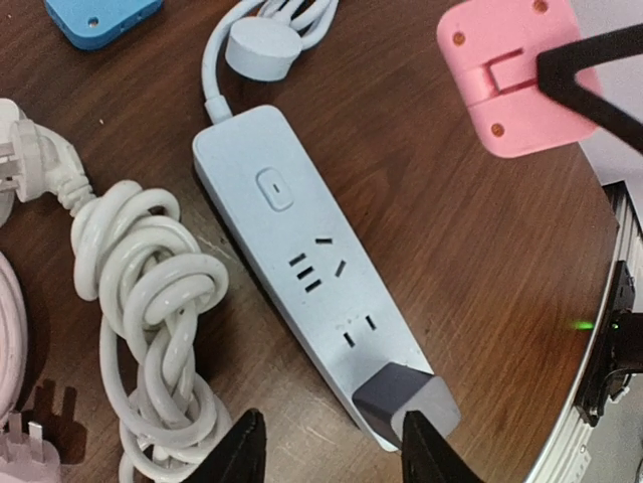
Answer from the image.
By how much does the camera's distance to the spot at pixel (394, 115) exceed its distance to the strip at (301, 262)?
A: 12.1 cm B: 1.7 cm C: 6.3 cm D: 3.3 cm
C: 6.3 cm
Please compare the spot at pixel (272, 392) and the pink plug at (511, 75) and say which is nearer to the camera.
A: the pink plug at (511, 75) B: the spot at pixel (272, 392)
A: the pink plug at (511, 75)
How far is it from the strip at (301, 262) over to the dark grey block at (397, 397)?
A: 6.6 cm B: 10.8 cm
A: 6.6 cm
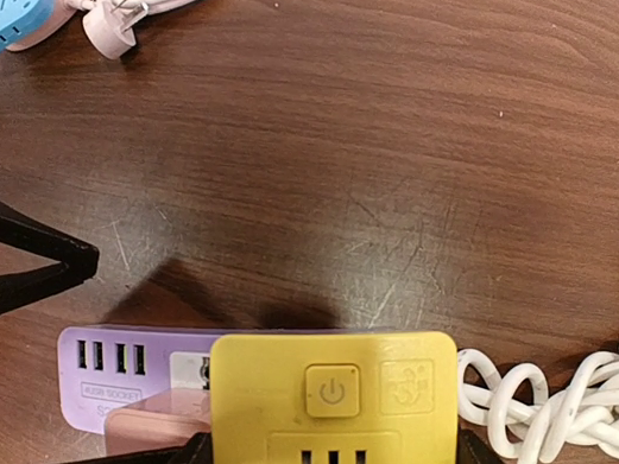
Please compare the spot at pixel (45, 252) and the yellow cube at (332, 421) and say which is nearer to the camera.
A: the yellow cube at (332, 421) B: the spot at pixel (45, 252)
A: the yellow cube at (332, 421)
How far is it from the yellow cube at (332, 421) over to the spot at pixel (320, 389)?
0.8 cm
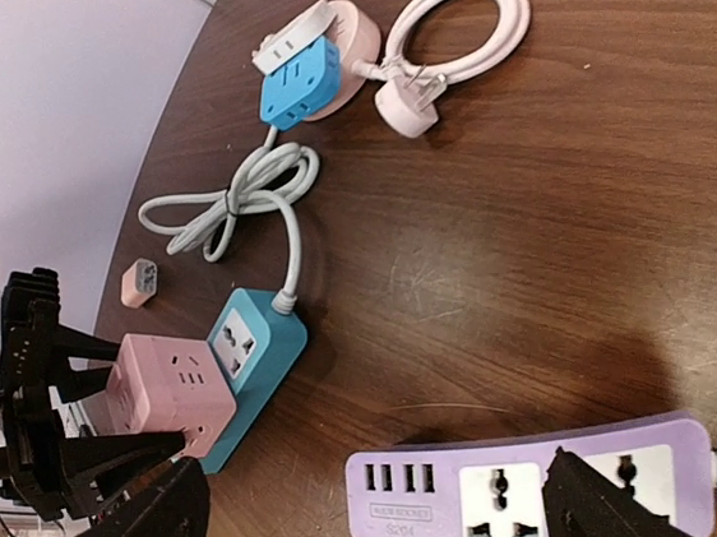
Please compare the pink cube plug at (161, 392) and the blue adapter at (301, 73) and say which is nearer to the camera.
A: the blue adapter B: the pink cube plug
B: the pink cube plug
How far is it from the purple socket strip at (530, 501) over to the teal strip at (263, 353)?
A: 9.8 cm B: 16.6 cm C: 28.3 cm
B: 16.6 cm
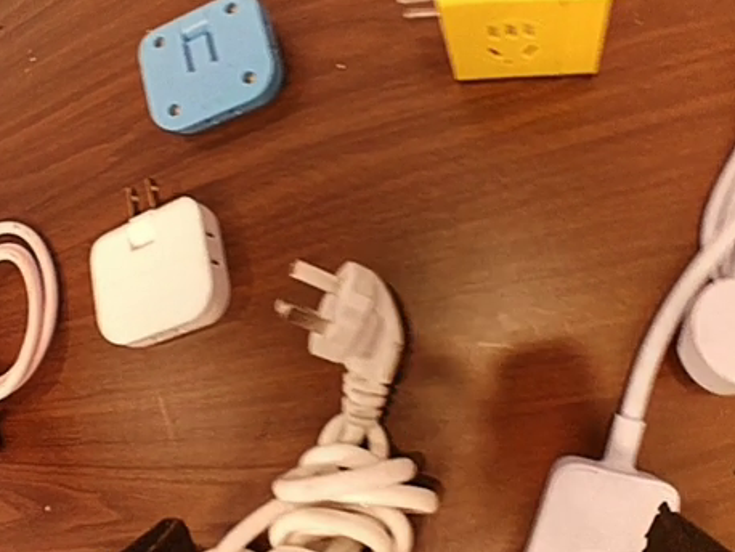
How far is it from the blue cube at (209, 61) over to the spot at pixel (345, 114)?
A: 2.0 cm B: 6.9 cm C: 1.1 cm D: 3.7 cm
B: 6.9 cm
